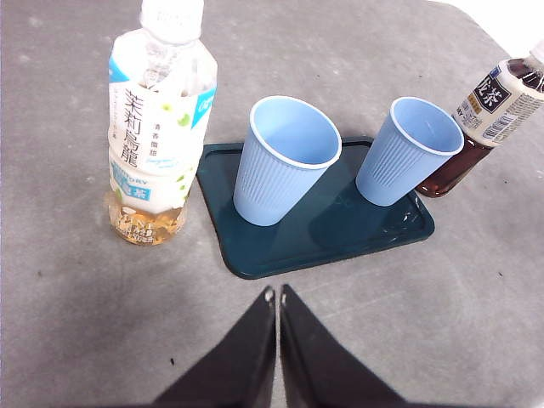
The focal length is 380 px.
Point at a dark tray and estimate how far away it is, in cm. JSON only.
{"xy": [333, 225], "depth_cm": 42.3}
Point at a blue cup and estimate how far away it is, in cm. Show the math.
Position in the image: (392, 165)
Edge pixels: (387, 204), (436, 106)
Size in the image = √((436 - 387)² + (204 - 106)²) = 110 px
True size ≈ 12.2 cm
Depth = focal length · true size / size in the image = 380 · 12.2 / 110 = 42.1 cm
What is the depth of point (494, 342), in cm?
40.9
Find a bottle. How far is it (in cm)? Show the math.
Position in the image: (508, 93)
Edge pixels: (465, 100), (504, 139)
Size in the image = √((504 - 465)² + (139 - 100)²) = 55 px
True size ≈ 6.1 cm
Depth = focal length · true size / size in the image = 380 · 6.1 / 55 = 42.1 cm
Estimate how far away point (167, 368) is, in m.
0.290
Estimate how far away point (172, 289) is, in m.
0.326
